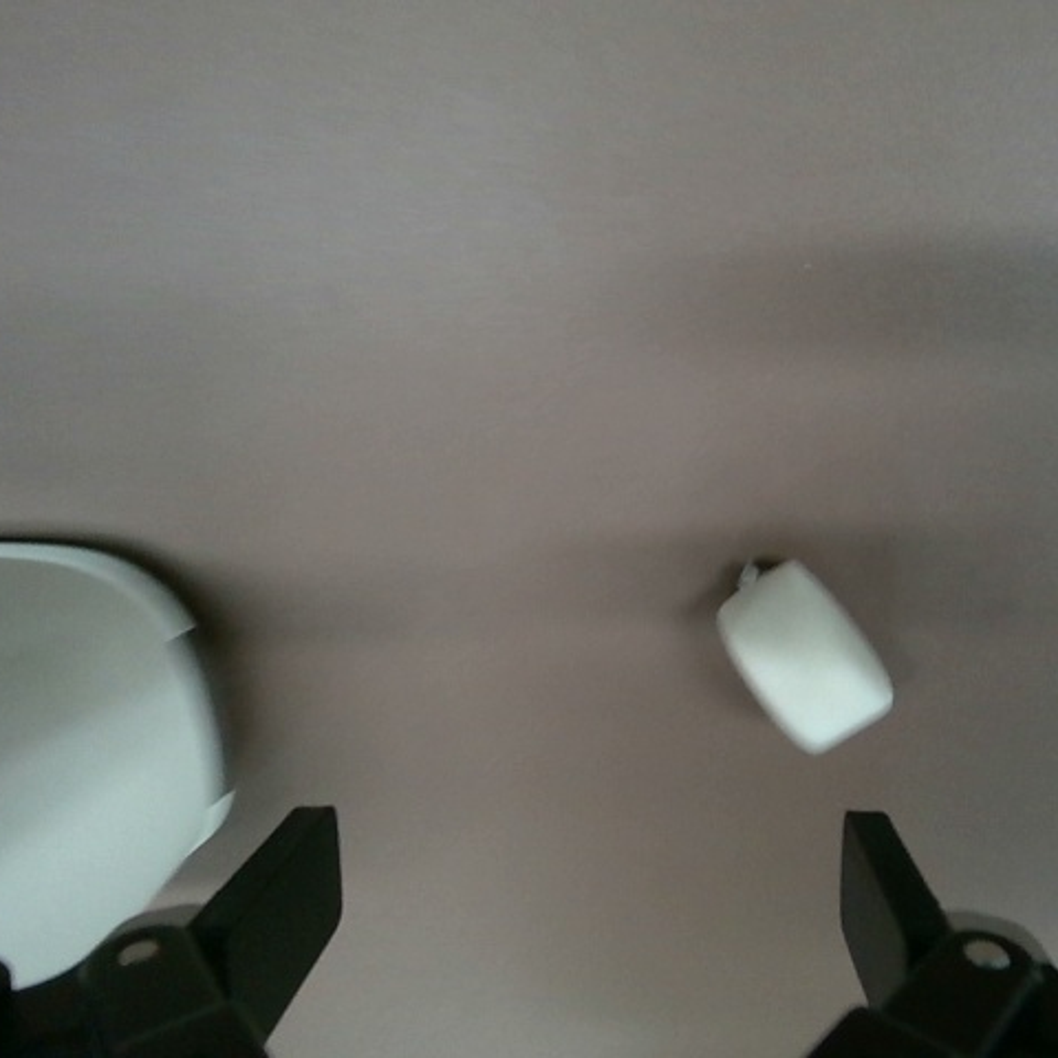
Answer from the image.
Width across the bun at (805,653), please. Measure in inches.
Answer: 1.6 inches
